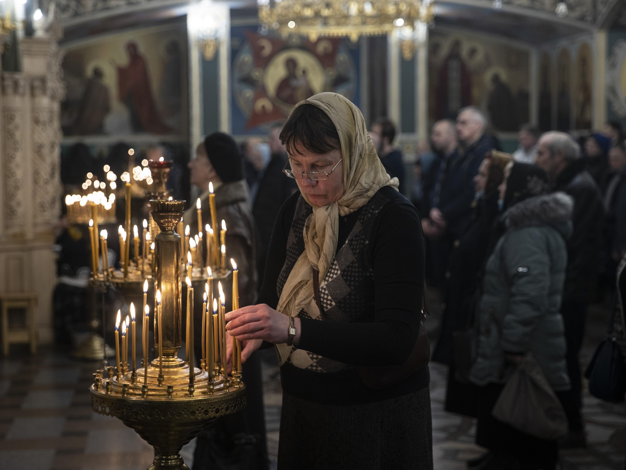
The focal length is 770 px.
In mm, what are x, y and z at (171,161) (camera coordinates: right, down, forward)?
(-522, -272, 2847)

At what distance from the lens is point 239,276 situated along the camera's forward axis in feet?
11.7

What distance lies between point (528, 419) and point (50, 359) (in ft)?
14.9

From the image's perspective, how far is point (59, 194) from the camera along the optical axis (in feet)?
24.9

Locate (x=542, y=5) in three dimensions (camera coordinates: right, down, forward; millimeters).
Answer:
(3956, -3965, 13325)

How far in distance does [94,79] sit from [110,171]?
12280 millimetres

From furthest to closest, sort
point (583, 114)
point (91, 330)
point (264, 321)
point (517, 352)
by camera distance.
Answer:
point (583, 114) → point (91, 330) → point (517, 352) → point (264, 321)

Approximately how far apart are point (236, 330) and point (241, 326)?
0.5 inches

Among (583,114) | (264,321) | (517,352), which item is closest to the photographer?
(264,321)

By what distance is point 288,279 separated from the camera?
6.66 feet

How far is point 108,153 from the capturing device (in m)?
14.8

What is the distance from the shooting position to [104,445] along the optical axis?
4.39 m

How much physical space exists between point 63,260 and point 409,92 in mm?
8096

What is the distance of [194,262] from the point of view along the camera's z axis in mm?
2956

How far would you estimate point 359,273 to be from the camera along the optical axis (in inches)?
75.1

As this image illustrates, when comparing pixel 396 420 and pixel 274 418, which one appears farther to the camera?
pixel 274 418

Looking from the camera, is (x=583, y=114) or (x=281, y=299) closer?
(x=281, y=299)

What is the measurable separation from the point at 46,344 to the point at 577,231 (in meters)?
4.87

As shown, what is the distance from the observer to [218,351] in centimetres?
182

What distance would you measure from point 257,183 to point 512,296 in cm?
474

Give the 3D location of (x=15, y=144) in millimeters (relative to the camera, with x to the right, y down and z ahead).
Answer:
(-2693, -823, 7003)

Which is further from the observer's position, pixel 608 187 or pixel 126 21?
pixel 126 21

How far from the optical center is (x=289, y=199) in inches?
86.2
